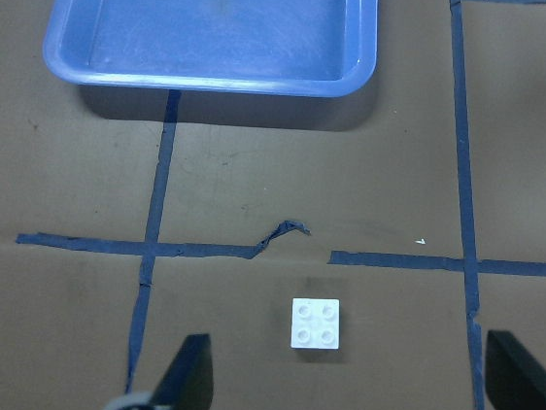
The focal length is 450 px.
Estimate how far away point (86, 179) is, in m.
0.353
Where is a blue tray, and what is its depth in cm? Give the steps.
Location: (243, 20)
Opposite edges: (50, 22), (376, 22)
Span in pixels = 376 - 50 = 326 px
Physical span ~ 26.1 cm
Depth = focal length * physical span / span in pixels = 450 * 26.1 / 326 = 36.0 cm
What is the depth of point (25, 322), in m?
0.320
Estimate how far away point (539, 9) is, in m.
0.405
